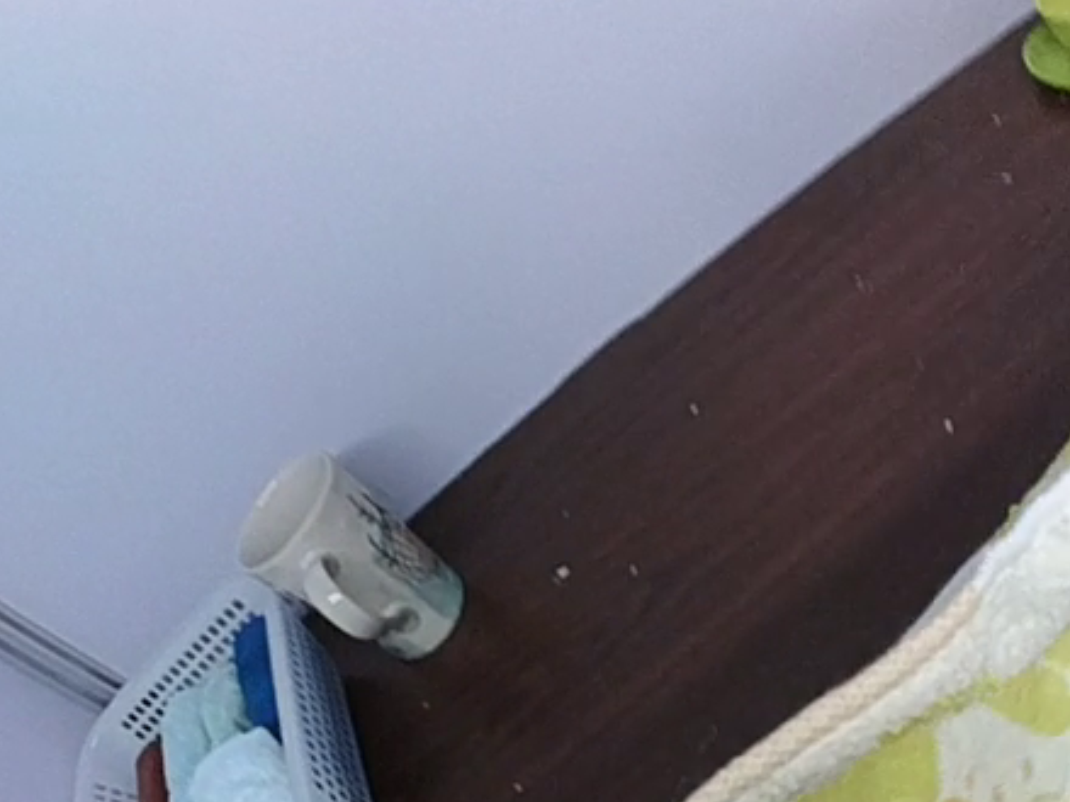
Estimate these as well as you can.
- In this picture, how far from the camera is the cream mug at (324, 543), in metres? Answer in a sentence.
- The cream mug at (324, 543) has a depth from the camera of 0.460 metres.
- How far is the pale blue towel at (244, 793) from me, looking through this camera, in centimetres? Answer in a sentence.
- The pale blue towel at (244, 793) has a depth from the camera of 41.0 centimetres.
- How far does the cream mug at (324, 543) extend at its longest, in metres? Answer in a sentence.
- The longest measurement of the cream mug at (324, 543) is around 0.160 metres.
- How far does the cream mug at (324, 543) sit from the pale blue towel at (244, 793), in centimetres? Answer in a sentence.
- Between the pale blue towel at (244, 793) and the cream mug at (324, 543), the distance is 15.4 centimetres.
